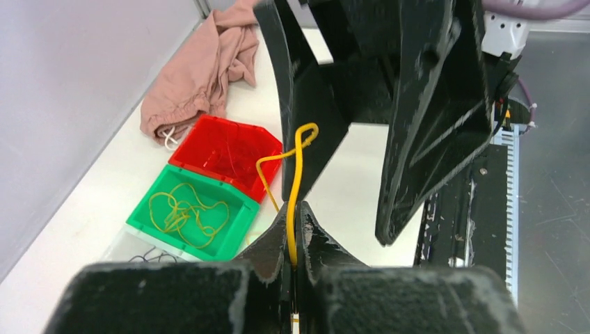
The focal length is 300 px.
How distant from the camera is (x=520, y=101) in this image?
0.556 metres

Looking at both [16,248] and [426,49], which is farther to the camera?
[16,248]

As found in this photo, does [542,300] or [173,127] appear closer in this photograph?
[542,300]

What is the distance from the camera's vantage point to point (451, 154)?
0.151 meters

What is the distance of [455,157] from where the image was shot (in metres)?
0.150

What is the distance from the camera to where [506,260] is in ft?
1.399

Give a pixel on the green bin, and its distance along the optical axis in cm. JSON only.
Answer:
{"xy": [149, 196], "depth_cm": 50.4}

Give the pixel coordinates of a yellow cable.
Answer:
(297,174)

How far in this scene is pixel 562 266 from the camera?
1.345ft

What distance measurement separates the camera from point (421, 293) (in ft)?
0.103

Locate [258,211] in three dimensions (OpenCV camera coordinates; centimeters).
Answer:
(-7.4, 7.9, 53.9)

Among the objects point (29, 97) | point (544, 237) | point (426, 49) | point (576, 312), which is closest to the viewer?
point (426, 49)

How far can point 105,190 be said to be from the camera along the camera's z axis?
63.2cm

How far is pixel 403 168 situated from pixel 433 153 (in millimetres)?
29

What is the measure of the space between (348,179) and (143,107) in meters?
0.495

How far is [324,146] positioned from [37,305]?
0.633m

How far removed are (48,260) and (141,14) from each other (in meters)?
0.600

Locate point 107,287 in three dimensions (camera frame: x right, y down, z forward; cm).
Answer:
(-2.1, 1.3, 3.2)

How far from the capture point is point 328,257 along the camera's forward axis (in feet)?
0.261
